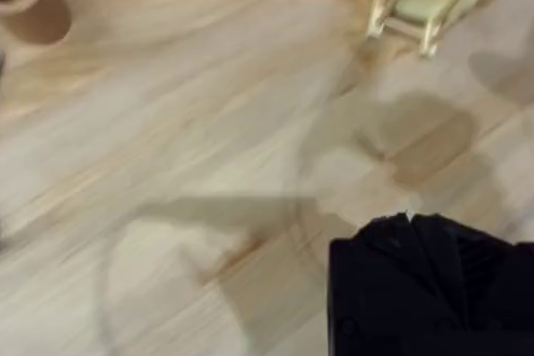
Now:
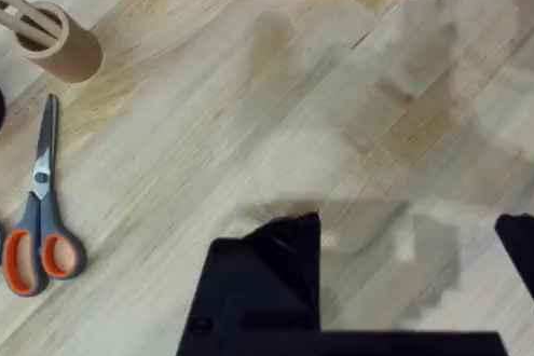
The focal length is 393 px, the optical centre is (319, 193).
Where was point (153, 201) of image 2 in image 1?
[93, 197]
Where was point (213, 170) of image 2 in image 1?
[168, 180]
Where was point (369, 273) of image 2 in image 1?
[306, 319]
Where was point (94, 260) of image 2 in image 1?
[2, 248]
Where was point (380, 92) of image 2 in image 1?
[356, 142]
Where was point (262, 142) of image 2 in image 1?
[229, 163]
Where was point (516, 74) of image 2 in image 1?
[475, 160]
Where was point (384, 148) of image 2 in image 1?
[347, 198]
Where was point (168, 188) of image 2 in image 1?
[114, 187]
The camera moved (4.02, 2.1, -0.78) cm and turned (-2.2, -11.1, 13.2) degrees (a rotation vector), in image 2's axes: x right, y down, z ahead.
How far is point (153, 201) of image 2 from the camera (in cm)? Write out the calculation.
Match in image 1: (93, 197)
Lens distortion: small
With the camera's turn undone = (93, 197) rotated by (2.2, 11.1, -13.2) degrees = (189, 221)
Disparity in x = 189 - 153 = 36 px
Pixels from centre = 189 - 319 = -130 px
Depth = (focal length × move right - pixels from centre × move ahead) / disparity = (393 × 4.02 - (-130) × (-0.78)) / 36 = (1579.86 - 101.4) / 36 = 1478.46 / 36 = 41.1 cm
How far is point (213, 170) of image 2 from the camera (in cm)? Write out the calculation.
Match in image 1: (168, 180)
Lens distortion: small
With the camera's turn undone = (168, 180) rotated by (2.2, 11.1, -13.2) degrees = (249, 191)
Disparity in x = 249 - 213 = 36 px
Pixels from centre = 249 - 319 = -70 px
Depth = (focal length × move right - pixels from centre × move ahead) / disparity = (393 × 4.02 - (-70) × (-0.78)) / 36 = (1579.86 - 54.6) / 36 = 1525.26 / 36 = 42.4 cm
